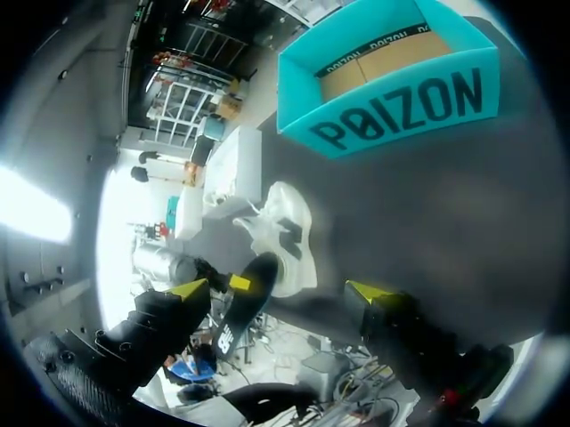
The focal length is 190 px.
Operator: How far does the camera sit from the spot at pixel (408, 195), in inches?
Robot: Roughly 10.6 in.
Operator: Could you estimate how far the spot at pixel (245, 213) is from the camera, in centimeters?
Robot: Depth: 70.4 cm.
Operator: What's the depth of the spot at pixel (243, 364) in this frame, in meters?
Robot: The spot at pixel (243, 364) sits about 2.051 m away.
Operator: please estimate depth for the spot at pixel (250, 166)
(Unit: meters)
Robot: About 0.625 m from the camera.
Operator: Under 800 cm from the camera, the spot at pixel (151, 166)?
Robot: Yes.
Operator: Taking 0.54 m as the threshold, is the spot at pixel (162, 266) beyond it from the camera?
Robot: No.
